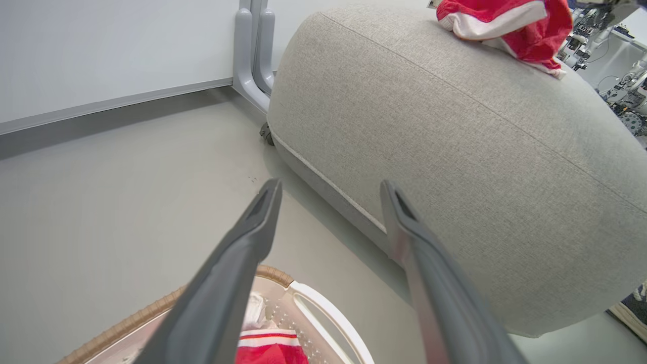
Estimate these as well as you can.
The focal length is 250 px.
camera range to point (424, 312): 6.7 centimeters
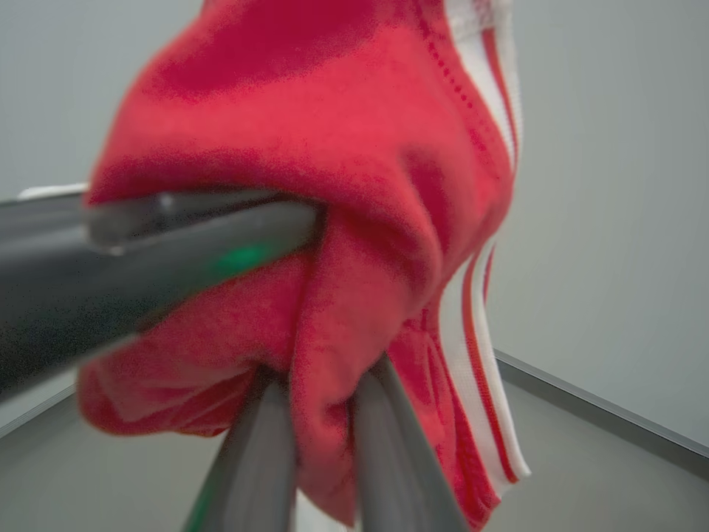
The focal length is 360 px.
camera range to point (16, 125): 38.1 centimeters
